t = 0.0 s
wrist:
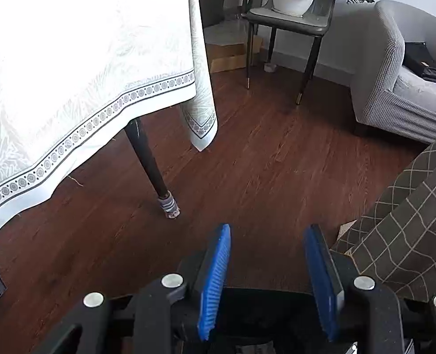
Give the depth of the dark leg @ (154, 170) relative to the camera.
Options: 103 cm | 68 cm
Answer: 68 cm
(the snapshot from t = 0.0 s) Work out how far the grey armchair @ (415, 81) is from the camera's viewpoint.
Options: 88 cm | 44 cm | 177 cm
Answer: 88 cm
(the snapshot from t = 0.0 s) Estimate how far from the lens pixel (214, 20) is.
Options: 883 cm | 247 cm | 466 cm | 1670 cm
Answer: 247 cm
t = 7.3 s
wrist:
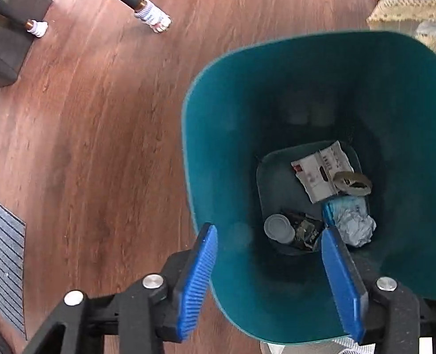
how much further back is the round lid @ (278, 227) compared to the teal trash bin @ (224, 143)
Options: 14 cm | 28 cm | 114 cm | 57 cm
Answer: 14 cm
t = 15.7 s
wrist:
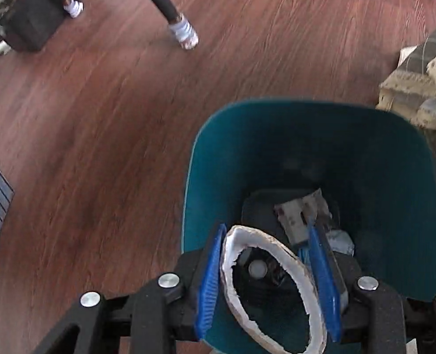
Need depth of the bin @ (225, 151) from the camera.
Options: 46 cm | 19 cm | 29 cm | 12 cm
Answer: 29 cm
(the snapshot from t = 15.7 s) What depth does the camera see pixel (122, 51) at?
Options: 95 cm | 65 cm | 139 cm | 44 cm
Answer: 65 cm
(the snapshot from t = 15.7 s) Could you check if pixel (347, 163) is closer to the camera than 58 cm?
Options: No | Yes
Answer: Yes
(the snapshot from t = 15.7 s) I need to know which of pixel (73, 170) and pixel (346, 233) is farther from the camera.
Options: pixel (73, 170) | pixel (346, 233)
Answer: pixel (73, 170)
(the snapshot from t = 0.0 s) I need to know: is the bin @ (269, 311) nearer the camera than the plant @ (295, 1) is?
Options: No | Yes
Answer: Yes
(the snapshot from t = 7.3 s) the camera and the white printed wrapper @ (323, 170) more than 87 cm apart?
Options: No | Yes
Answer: No
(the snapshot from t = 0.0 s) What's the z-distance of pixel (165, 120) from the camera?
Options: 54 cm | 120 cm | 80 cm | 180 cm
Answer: 120 cm
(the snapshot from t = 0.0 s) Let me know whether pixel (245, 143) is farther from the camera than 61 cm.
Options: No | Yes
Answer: Yes
